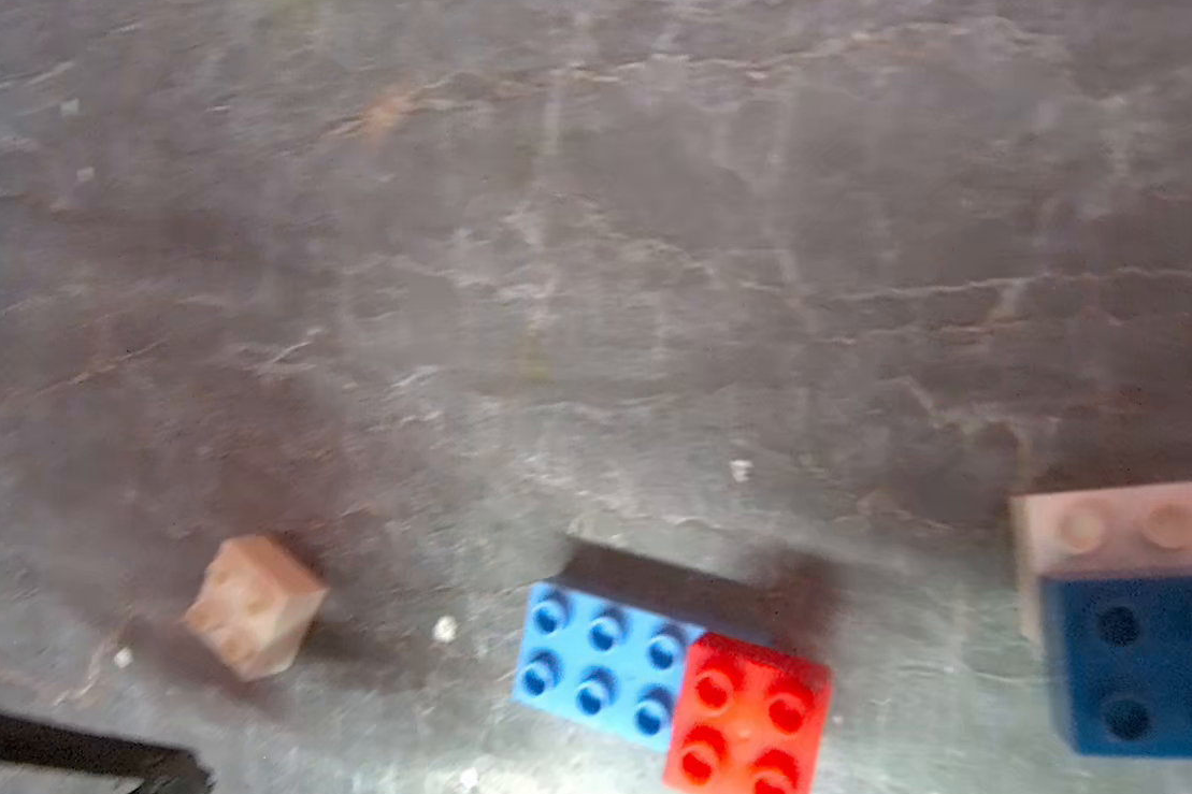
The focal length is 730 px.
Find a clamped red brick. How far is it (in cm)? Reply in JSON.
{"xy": [750, 708], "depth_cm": 16.2}
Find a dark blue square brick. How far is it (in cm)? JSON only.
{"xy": [1159, 646], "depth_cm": 13.5}
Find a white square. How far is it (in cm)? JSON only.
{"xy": [1109, 529], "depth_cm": 15.5}
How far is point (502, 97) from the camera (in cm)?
22.9
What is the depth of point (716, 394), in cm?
20.4
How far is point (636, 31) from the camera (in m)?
0.214
